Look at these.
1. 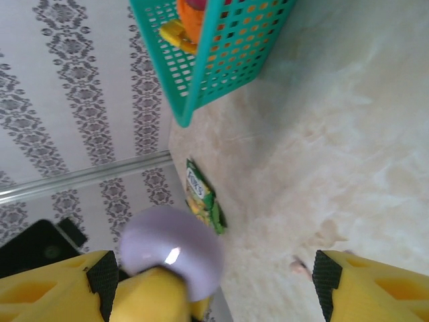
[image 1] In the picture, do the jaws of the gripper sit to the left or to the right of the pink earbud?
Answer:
left
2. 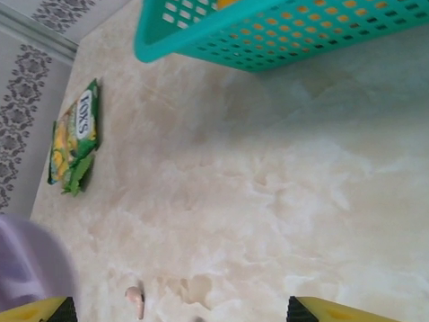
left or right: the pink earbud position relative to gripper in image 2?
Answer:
left
